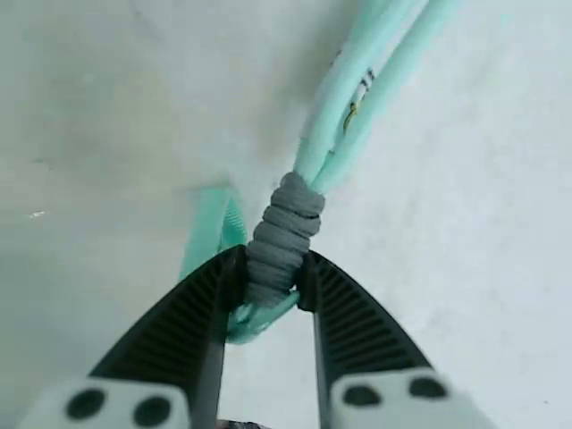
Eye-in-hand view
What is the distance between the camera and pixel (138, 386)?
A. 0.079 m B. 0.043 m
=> A
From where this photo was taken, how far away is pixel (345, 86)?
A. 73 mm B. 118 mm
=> B
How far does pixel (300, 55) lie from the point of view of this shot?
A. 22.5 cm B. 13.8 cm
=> B
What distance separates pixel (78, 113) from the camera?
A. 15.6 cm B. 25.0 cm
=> A
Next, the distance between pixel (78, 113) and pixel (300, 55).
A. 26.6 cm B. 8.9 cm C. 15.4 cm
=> B
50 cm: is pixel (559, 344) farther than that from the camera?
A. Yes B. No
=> B
